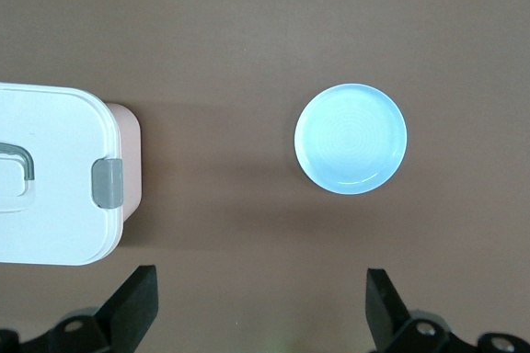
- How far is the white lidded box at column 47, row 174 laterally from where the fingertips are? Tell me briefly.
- About 29.8 cm to the left.
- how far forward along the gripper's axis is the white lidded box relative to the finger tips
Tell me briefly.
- Looks like 29.6 cm.
